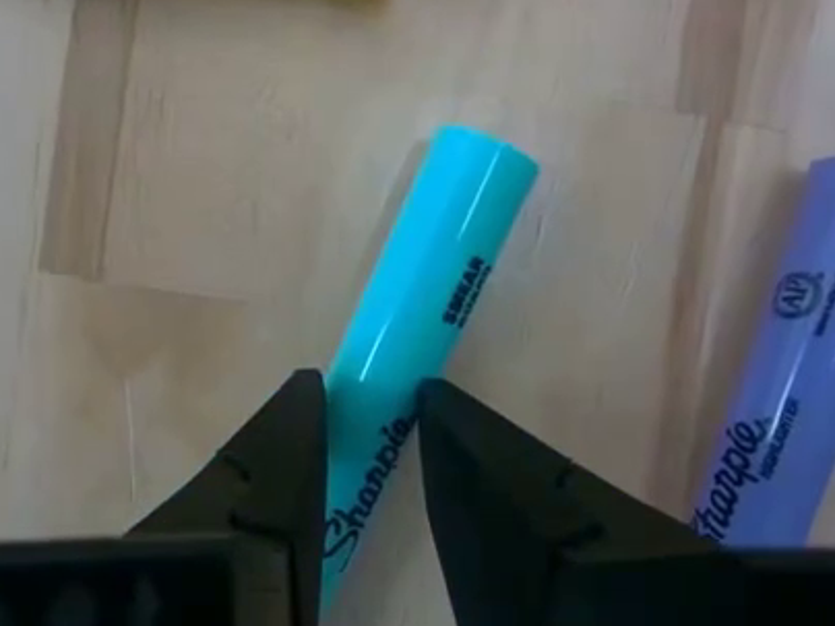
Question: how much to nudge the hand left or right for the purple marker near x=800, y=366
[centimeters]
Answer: Something like 6.3 cm right.

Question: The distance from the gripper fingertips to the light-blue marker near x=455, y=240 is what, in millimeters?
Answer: 31 mm in a straight line.

